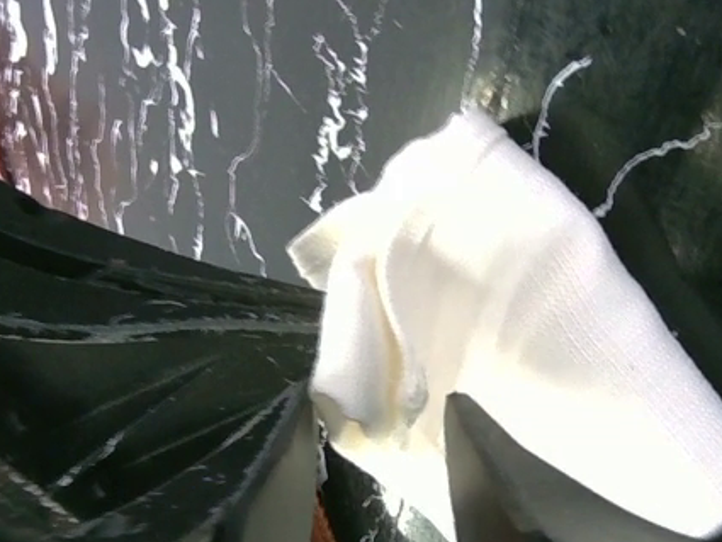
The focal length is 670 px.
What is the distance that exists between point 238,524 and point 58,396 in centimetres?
8.7

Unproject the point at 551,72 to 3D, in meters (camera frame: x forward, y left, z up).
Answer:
(0.160, -0.045, 0.047)

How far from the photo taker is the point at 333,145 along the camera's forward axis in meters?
0.222

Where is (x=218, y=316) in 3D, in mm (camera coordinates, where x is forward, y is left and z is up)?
(146, 31, -10)

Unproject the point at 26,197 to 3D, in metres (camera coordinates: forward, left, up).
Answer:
(0.144, 0.071, 0.015)

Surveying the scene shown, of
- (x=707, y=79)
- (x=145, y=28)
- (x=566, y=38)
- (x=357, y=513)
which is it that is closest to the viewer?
(x=707, y=79)

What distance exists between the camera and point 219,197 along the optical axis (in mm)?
279

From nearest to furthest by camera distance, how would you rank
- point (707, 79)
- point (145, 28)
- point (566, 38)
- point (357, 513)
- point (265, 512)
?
point (265, 512)
point (707, 79)
point (566, 38)
point (357, 513)
point (145, 28)

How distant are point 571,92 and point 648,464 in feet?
0.285

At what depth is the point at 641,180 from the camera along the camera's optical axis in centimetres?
14.9

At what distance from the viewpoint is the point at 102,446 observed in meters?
0.146

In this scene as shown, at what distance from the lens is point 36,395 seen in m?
0.141

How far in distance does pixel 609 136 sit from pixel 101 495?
14.5 cm

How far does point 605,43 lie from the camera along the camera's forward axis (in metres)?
0.149

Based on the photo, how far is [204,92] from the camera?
273 millimetres

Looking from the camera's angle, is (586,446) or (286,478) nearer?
(286,478)

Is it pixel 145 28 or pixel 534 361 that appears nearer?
pixel 534 361

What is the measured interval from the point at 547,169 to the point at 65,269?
11.3 cm

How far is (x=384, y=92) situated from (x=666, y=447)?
0.125m

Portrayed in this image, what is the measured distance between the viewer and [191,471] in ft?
0.309

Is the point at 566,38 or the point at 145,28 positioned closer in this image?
the point at 566,38

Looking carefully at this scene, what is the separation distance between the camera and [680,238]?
0.144 meters
